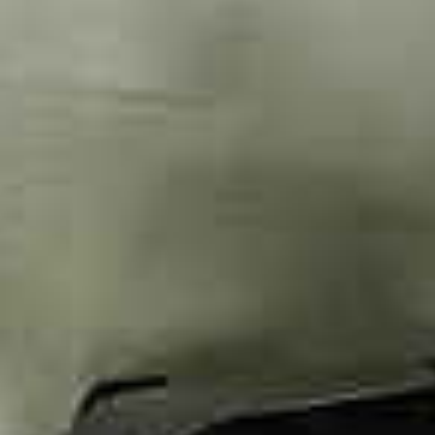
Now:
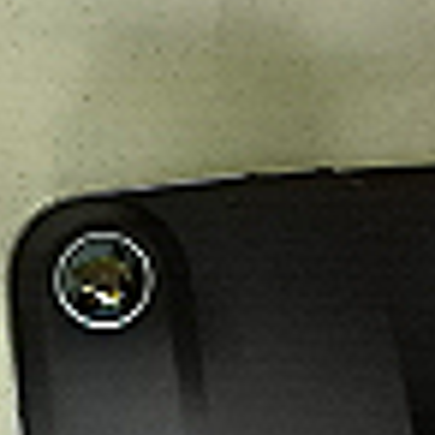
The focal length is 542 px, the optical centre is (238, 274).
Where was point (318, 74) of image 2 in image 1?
[386, 228]
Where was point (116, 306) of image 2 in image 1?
out of view
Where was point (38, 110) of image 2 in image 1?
[81, 253]
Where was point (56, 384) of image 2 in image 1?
out of view
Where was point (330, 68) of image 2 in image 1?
[397, 222]
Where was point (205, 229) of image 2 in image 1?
out of view
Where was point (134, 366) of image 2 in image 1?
out of view
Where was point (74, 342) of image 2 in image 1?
out of view
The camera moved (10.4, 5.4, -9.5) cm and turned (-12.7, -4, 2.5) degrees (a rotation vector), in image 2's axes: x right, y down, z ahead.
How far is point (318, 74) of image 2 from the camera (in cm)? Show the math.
Same point in image 1: (386, 228)
Lens distortion: small
Without the rotation = (386, 228) rotated by (12.7, 4, -2.5) degrees = (431, 92)
Shift in x = 431 - 318 = 113 px
Pixels from centre = 431 - 238 = 193 px
Depth = (focal length * move right - pixels from centre * move ahead) / shift = (542 * 10.4 - 193 * (-9.5)) / 113 = (5636.8 - (-1833.5)) / 113 = 7470.3 / 113 = 66.1 cm
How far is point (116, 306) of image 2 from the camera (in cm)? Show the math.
Same point in image 1: out of view, so can't triangulate
Depth by eye ~ 29.4 cm
